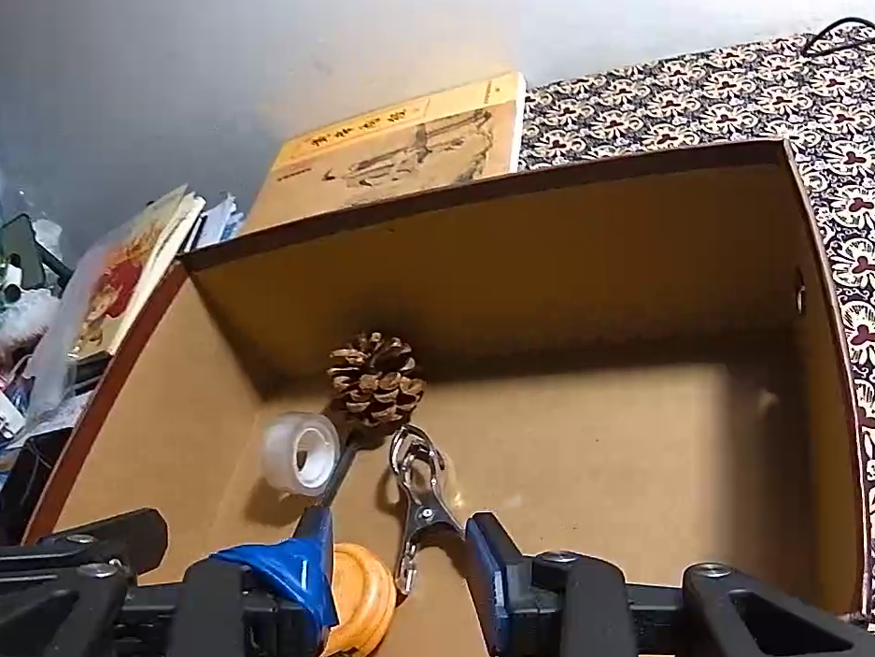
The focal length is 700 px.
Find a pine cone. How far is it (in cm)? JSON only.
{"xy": [378, 388], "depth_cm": 35.5}
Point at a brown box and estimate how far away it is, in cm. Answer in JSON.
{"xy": [627, 337], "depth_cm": 34.5}
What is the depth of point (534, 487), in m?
0.315
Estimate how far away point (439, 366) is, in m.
0.389
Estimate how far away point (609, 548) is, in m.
0.278
